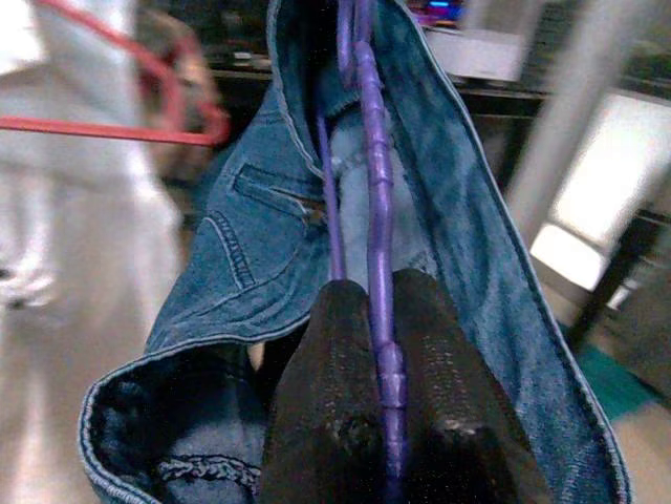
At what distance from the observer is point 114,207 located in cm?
40.3

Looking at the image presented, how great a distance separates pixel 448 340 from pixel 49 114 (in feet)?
1.237

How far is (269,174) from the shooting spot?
7.69 inches

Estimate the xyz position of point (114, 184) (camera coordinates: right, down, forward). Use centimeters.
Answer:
(-20.6, -6.0, 39.5)

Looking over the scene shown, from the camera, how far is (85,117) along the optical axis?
0.352 m

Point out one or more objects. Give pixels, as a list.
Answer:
- purple hanger (381, 214)

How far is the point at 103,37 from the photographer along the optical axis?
341 mm

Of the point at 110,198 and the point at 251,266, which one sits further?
the point at 110,198

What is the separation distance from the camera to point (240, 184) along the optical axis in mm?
199

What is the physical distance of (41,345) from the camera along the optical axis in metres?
0.397

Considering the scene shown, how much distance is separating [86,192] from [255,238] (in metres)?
0.278

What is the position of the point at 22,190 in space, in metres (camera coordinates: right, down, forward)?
(-0.252, -0.047, 0.341)

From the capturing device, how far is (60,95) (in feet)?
1.089

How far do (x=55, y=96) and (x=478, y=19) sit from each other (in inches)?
35.73

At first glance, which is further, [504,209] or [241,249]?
[241,249]

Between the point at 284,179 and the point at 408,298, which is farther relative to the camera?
the point at 284,179

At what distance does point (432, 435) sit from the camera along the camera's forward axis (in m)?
0.057

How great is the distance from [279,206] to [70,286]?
0.311m
